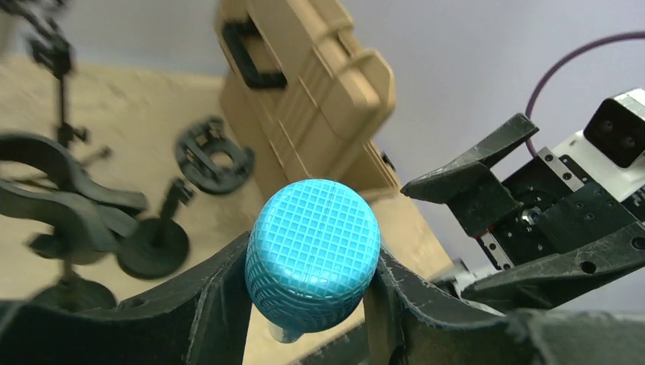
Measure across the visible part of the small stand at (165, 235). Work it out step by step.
Physical span ~ 8.8 cm
Edges: (145, 219), (187, 253)
Span in pixels = sqrt((187 - 145)**2 + (253 - 219)**2) = 54 px
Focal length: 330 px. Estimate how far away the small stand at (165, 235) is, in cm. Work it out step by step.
Distance from the camera = focal length * physical span / span in pixels = 330 * 8.8 / 54 = 53.8 cm
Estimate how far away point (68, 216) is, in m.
0.215
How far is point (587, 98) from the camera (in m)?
0.687
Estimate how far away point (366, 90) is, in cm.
36.5
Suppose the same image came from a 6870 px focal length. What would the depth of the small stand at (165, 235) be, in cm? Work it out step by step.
Distance from the camera = focal length * physical span / span in pixels = 6870 * 8.8 / 54 = 1119.6 cm
